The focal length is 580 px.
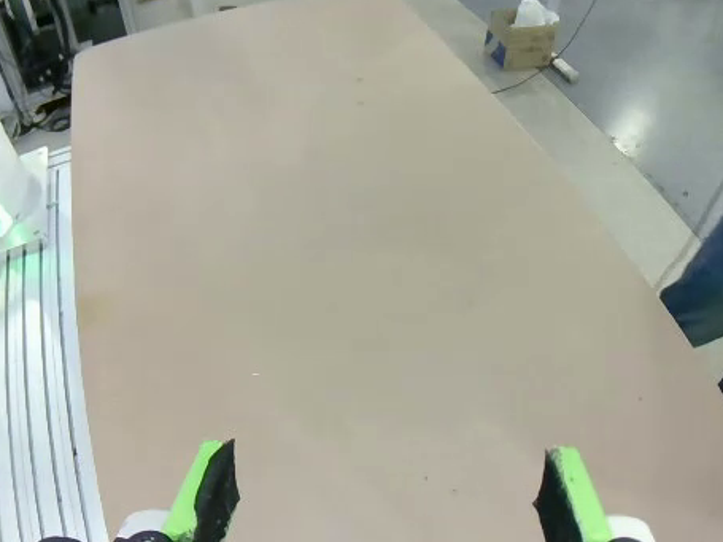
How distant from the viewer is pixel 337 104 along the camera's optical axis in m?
0.777

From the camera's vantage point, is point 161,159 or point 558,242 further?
point 161,159

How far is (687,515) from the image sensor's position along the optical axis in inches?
16.85

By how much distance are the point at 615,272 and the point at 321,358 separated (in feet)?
1.114

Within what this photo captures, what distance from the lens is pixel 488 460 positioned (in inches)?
18.49

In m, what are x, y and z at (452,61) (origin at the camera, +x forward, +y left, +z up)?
(0.849, -0.143, 0.331)

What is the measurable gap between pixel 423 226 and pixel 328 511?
329 millimetres

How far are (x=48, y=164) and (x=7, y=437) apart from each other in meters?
0.535

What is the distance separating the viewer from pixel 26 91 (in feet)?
6.779

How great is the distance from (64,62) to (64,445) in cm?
216.8

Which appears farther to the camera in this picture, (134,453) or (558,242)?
(558,242)

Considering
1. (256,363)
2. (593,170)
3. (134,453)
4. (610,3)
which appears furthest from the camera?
(610,3)

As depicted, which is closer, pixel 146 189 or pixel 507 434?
pixel 507 434

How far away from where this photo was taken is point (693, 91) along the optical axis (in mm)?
2407

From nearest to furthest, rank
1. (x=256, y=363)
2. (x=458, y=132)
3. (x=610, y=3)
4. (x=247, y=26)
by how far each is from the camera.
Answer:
(x=256, y=363) → (x=458, y=132) → (x=247, y=26) → (x=610, y=3)

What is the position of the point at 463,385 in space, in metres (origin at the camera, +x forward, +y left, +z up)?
(0.515, -0.095, -0.106)

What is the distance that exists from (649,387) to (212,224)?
50.4cm

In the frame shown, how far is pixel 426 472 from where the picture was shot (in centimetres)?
46.4

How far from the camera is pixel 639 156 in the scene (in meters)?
2.082

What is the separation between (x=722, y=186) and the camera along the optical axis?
1.999 m

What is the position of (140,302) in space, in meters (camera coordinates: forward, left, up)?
(0.570, 0.233, -0.033)

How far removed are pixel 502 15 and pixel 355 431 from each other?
7.630ft

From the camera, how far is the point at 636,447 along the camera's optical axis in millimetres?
472
